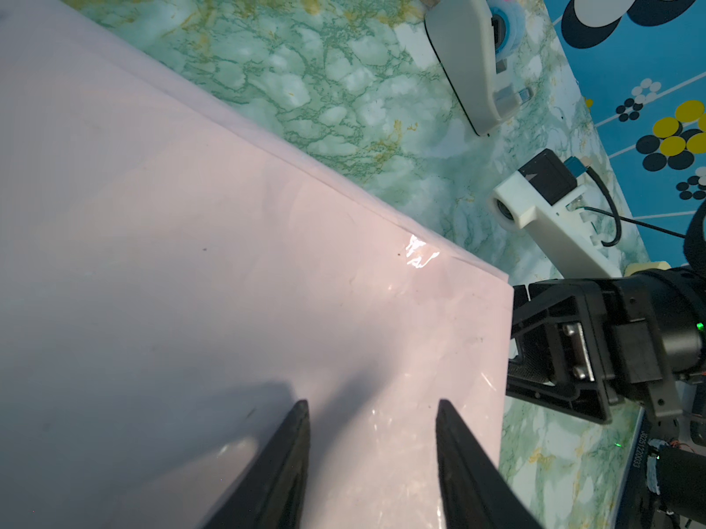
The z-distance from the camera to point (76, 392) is 7 cm.
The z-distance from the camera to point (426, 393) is 12 cm.
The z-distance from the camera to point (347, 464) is 10 cm.
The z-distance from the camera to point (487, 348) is 13 cm.
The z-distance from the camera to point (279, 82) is 19 cm.
